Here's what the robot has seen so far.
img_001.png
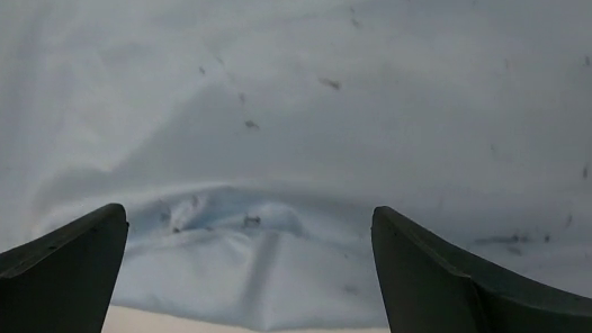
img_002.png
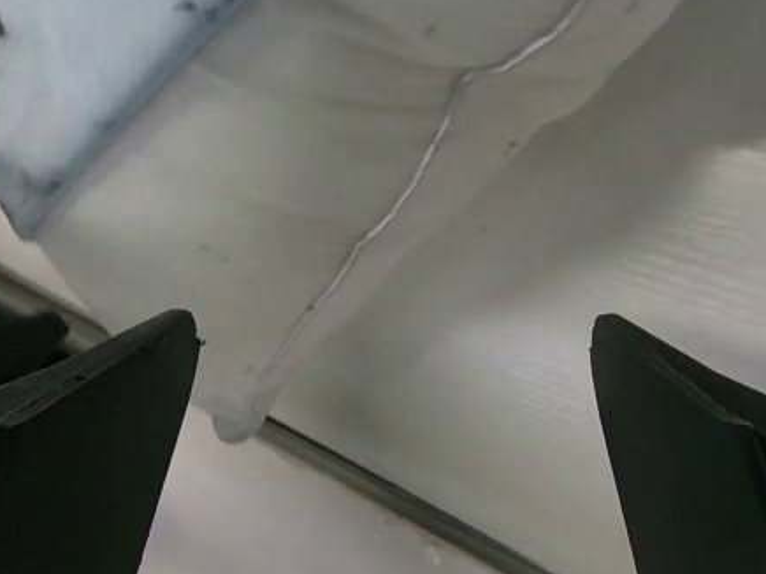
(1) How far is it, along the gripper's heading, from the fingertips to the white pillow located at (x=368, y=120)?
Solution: 1.8 in
